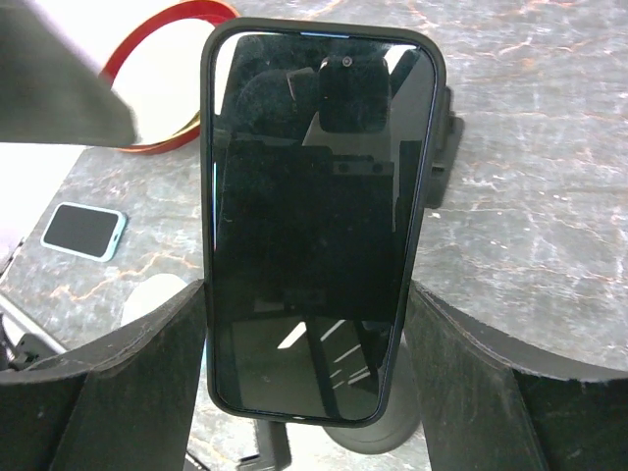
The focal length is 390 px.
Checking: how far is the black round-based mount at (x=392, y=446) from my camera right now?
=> Close to 14.0 inches.
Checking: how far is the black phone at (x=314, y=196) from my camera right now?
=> Close to 5.0 inches.
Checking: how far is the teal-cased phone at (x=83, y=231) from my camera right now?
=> Close to 22.9 inches.
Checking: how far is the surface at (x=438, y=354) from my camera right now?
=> Close to 4.2 inches.
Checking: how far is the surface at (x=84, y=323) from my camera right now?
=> Close to 21.0 inches.
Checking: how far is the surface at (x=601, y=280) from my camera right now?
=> Close to 13.6 inches.
